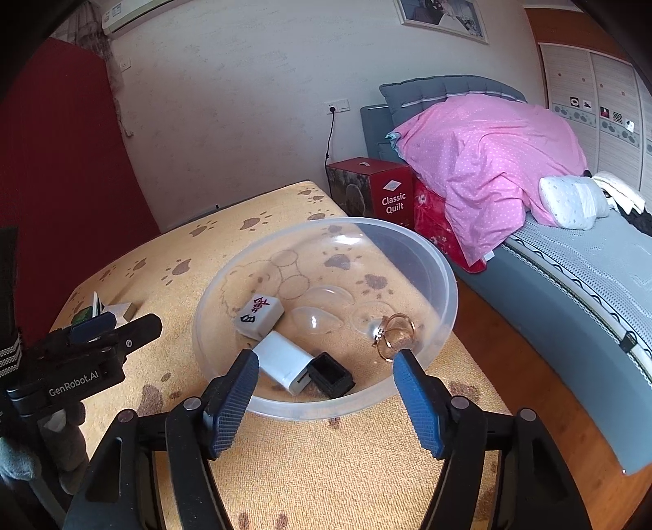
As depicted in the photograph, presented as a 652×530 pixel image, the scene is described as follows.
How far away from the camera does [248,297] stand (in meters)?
0.261

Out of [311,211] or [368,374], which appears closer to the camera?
[368,374]

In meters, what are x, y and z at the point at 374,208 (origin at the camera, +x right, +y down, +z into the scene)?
(0.238, -0.403, 1.228)

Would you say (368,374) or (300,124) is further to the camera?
(300,124)

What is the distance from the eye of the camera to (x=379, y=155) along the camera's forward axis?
4.808 ft

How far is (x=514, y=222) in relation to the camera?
0.753 m

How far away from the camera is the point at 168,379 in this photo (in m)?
0.191

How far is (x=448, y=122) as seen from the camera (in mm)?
990

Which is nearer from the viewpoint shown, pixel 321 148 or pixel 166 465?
pixel 166 465

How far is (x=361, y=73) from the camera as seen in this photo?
1234 mm

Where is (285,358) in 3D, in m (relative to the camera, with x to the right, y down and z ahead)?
(-0.029, 0.049, 0.167)

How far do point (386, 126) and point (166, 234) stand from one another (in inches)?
58.66

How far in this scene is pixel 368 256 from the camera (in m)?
0.275

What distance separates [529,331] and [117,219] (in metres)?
1.930

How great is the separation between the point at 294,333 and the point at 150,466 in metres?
0.164

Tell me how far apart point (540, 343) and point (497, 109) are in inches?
46.86

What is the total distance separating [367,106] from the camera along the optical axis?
4.467ft

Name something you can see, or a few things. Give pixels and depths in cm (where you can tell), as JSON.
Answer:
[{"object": "mahjong tile", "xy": [259, 312], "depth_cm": 21.0}, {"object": "clear bowl", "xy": [442, 267]}]
